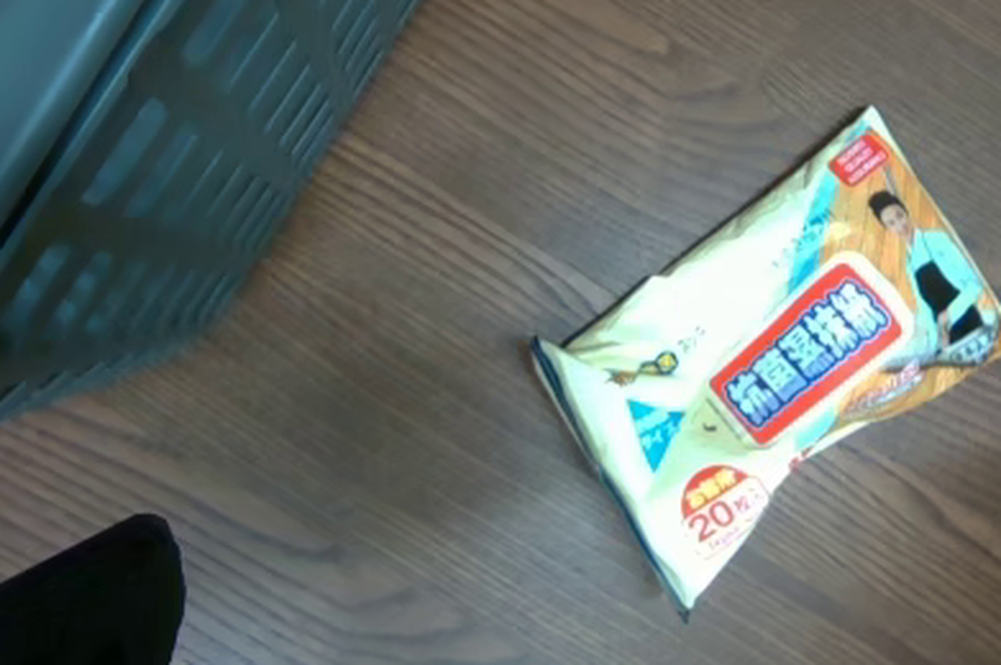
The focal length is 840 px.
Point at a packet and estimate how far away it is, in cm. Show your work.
Pixel: (812, 323)
Opposite edges: (606, 480), (955, 238)
Size in pixels = sqrt((955 - 606)^2 + (480 - 238)^2) = 425 px
Physical size: about 19.7 cm
Distance = focal length * physical size / size in pixels = 840 * 19.7 / 425 = 38.9 cm
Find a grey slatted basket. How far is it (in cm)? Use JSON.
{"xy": [49, 154], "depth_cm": 14.2}
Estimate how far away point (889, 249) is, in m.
0.377
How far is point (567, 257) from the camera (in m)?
0.396
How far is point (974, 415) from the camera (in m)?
0.413
